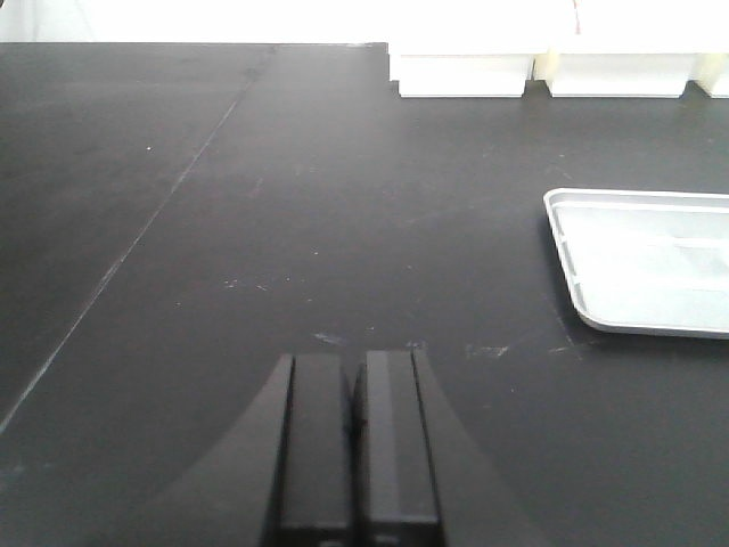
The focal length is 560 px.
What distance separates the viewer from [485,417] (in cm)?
27.5

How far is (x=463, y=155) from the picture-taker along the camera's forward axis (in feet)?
1.656

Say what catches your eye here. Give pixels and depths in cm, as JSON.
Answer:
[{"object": "silver tray", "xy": [649, 261], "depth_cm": 36.5}]

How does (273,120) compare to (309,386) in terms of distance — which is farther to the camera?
(273,120)

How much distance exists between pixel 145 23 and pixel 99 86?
205mm

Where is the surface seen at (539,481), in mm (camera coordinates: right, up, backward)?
(81, -101, -247)

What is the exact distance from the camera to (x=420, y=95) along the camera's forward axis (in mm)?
627

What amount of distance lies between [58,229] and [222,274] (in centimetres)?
14.8

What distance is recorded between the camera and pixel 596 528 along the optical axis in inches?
9.06

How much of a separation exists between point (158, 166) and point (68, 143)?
0.397 feet

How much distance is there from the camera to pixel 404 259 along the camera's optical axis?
38.1 centimetres

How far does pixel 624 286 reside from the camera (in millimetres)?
346

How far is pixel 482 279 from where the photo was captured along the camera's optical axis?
360 millimetres

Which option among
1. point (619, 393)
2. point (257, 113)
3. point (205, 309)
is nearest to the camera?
point (619, 393)

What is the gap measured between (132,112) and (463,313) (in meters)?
0.464

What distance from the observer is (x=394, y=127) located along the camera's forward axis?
0.565 metres

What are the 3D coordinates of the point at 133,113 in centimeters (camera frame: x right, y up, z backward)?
(-24.1, 15.0, -61.9)

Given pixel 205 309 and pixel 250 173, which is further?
pixel 250 173
